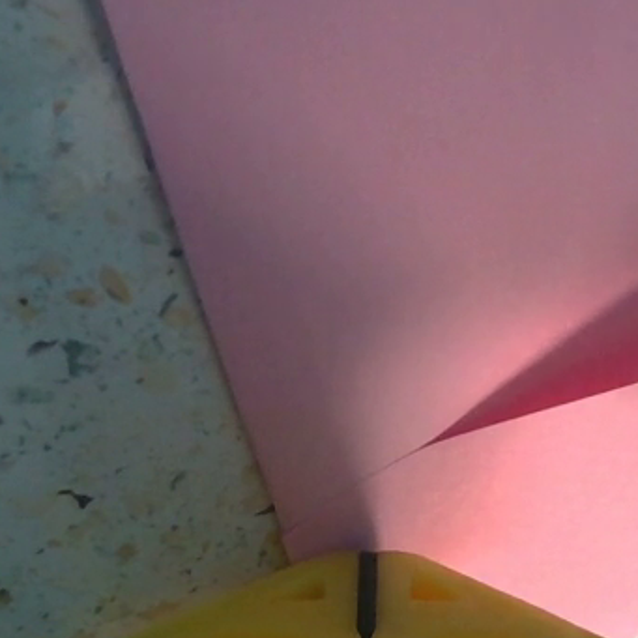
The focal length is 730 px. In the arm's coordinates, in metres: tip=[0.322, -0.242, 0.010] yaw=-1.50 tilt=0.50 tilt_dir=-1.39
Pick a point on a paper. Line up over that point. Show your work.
Paper: at (509, 154)
Spot straight below the gripper: (361, 580)
Offset right in the picture ≈ 0.018 m
Offset up in the picture ≈ 0.054 m
Picture right, in the arm's axes = (cos(yaw), sin(yaw)) = (cos(-1.50), sin(-1.50)) = (0.071, -0.997)
Picture up, in the arm's axes = (-sin(yaw), cos(yaw)) = (0.997, 0.071)
Move = offset right · picture right + offset up · picture up = 0.018 · (0.071, -0.997) + 0.054 · (0.997, 0.071) = (0.055, -0.014) m
New position = tip + move = (0.322, -0.242) + (0.055, -0.014) = (0.377, -0.256) m
Distance to move = √(0.055² + (-0.014)²) = 0.057 m
Lined up before the move (within 0.02 m)? 0.057 ≥ 0.02, so no
